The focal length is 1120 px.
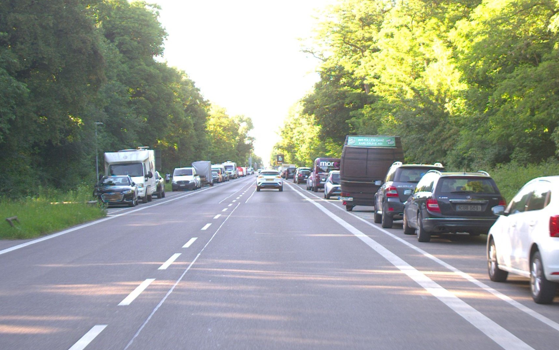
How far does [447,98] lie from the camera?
225ft

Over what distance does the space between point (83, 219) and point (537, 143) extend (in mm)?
26024

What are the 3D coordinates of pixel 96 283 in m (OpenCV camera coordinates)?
(-2.45, 1.44, 15.05)

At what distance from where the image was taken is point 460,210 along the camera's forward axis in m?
22.2

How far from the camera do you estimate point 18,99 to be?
4621 cm

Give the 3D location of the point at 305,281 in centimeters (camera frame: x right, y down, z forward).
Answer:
(34, 142, 1505)

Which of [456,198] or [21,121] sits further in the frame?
[21,121]

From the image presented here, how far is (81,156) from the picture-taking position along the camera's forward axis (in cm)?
7547

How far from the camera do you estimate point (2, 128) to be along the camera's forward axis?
4458 centimetres

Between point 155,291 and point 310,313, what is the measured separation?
269cm

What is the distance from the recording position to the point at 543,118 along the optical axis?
52.0 metres

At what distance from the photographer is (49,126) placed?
49.8 metres

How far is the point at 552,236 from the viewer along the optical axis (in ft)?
40.8

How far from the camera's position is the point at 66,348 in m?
9.52

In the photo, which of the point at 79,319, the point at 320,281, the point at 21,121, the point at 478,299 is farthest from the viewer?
the point at 21,121

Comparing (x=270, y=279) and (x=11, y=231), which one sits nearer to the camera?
(x=270, y=279)

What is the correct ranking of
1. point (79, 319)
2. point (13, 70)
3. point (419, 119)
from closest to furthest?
1. point (79, 319)
2. point (13, 70)
3. point (419, 119)

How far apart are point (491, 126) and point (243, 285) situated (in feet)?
133

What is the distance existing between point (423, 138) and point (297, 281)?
52945mm

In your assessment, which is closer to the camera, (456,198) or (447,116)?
(456,198)

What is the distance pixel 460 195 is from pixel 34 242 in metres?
9.23

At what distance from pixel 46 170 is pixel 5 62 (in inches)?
795

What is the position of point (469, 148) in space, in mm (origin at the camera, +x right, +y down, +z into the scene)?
(9737, -1361, 57724)
